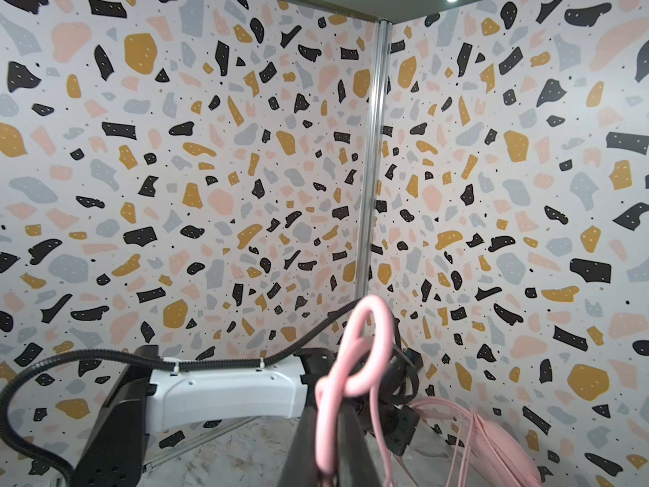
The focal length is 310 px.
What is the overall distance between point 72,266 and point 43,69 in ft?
1.042

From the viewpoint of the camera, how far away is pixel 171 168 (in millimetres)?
650

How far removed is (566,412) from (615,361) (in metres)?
0.136

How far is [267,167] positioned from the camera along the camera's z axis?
758 mm

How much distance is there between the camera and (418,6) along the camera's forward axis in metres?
0.671

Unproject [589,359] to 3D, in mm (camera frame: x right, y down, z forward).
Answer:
(462, 189, 538)

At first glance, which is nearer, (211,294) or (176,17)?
(176,17)

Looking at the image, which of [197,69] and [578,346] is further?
[197,69]

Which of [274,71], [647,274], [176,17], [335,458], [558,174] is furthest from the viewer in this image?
[274,71]

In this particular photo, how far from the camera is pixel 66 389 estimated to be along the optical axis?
0.641 meters

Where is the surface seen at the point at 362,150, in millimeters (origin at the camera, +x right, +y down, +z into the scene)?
(108, -246, 881)

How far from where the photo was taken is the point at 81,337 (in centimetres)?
63.4

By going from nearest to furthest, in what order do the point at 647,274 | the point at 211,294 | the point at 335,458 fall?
the point at 335,458 → the point at 647,274 → the point at 211,294

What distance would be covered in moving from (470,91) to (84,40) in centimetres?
71.8

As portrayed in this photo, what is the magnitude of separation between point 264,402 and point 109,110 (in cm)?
55.1

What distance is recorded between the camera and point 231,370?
14.59 inches

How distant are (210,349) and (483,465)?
24.72 inches

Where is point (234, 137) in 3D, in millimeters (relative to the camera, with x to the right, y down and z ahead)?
(-201, -222, 702)

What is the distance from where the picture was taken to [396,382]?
44.0 cm

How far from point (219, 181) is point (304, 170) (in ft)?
0.709

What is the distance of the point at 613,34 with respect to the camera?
46.8cm

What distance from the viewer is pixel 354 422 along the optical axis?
0.278 feet
